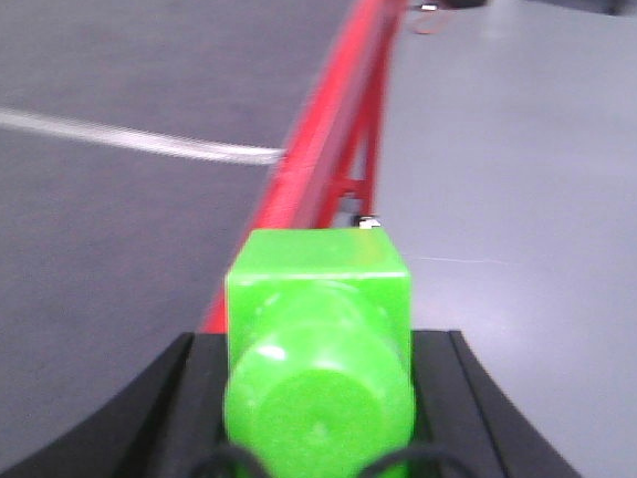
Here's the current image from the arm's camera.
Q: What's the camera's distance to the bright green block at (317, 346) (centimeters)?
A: 8.7 cm
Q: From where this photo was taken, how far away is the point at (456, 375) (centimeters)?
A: 9.9 cm
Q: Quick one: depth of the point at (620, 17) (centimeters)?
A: 234.2 cm
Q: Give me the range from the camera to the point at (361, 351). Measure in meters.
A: 0.088 m
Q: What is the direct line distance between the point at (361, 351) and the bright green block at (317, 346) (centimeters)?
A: 0.7 cm
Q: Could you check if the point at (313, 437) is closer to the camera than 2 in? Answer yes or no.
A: No
